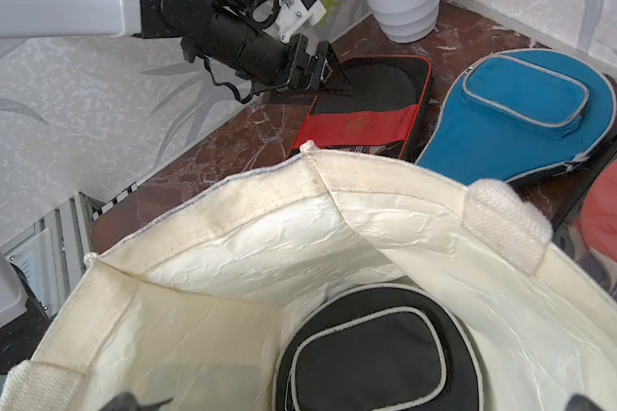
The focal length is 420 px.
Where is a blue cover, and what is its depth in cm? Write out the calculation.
Location: (526, 118)
Edge pixels: (449, 90), (589, 153)
Size in the image = sqrt((589 - 449)**2 + (153 - 90)**2) = 154 px
Actual size ~ 18.6 cm
Distance = focal length * actual size / size in the image = 420 * 18.6 / 154 = 50.7 cm
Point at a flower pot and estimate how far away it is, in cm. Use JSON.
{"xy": [402, 3], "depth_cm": 62.5}
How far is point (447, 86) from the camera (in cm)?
61.7
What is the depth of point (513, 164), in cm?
46.9
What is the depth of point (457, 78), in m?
0.580
